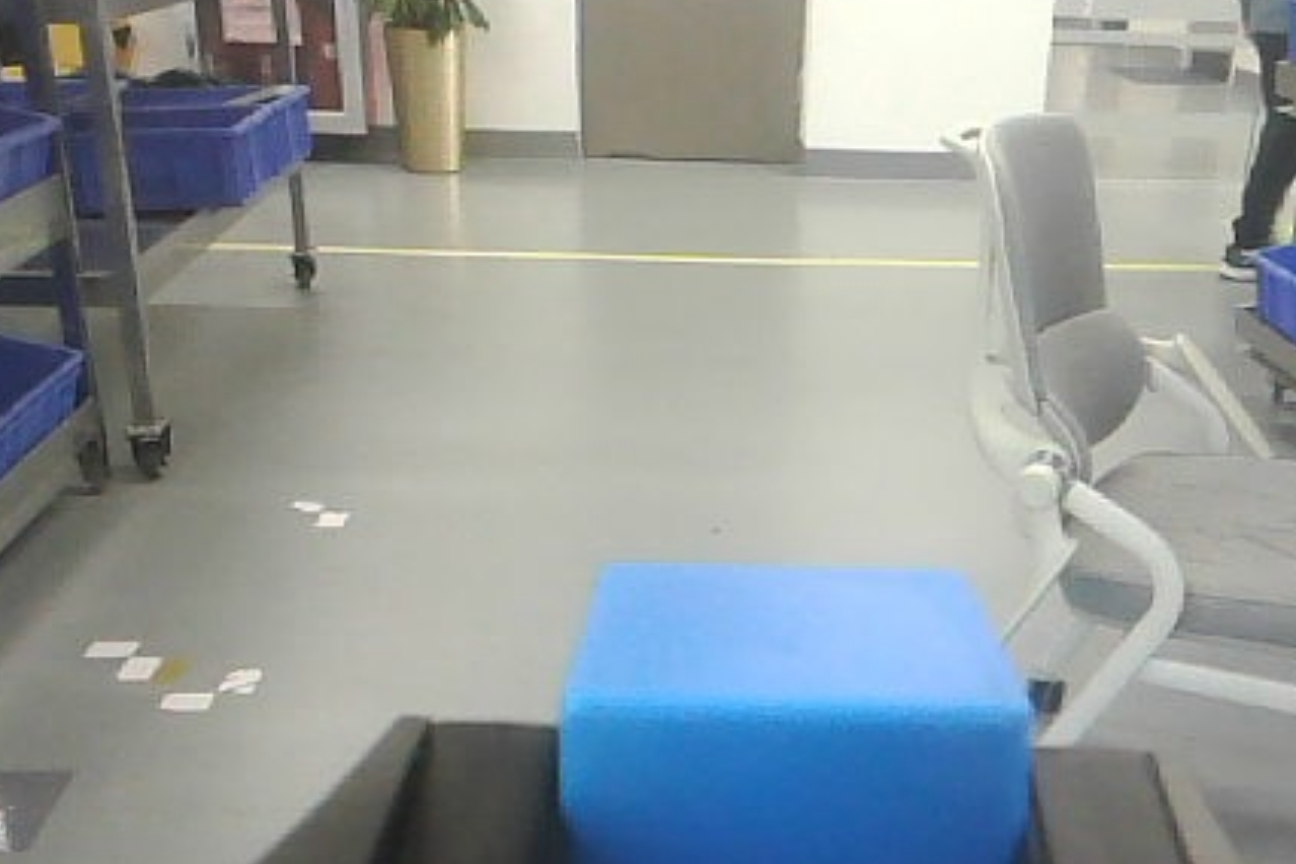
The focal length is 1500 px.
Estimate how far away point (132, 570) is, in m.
2.411
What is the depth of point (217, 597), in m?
2.338
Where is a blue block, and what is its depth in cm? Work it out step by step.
Location: (798, 740)
Endpoints: (576, 839), (1020, 839)
Size in the image = 1020 - 576 = 444 px
Actual size ≈ 2.9 cm
Distance = focal length * actual size / size in the image = 1500 * 2.9 / 444 = 9.8 cm
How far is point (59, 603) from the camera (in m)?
2.305
